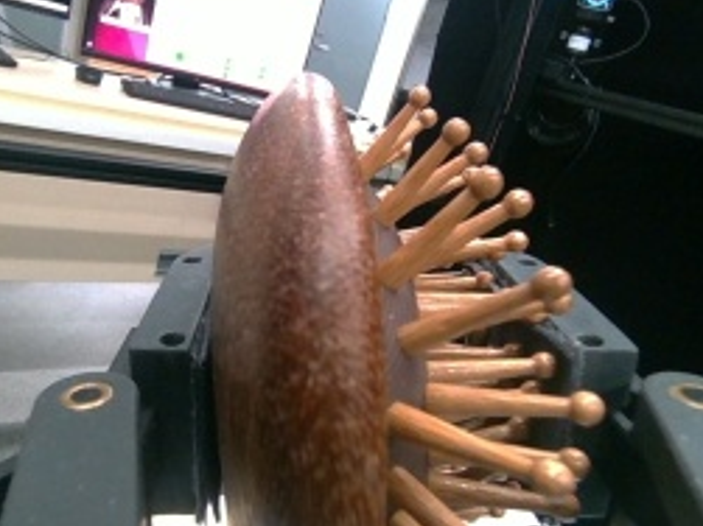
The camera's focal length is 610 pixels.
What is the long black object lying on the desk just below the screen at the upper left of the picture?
A computer keyboard
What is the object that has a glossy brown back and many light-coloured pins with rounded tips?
It is a wooden hairbrush.
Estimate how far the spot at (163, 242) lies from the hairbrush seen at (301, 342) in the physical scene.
143.2 cm
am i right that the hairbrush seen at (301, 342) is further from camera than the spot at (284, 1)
no
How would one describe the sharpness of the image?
Somewhat soft and grainy
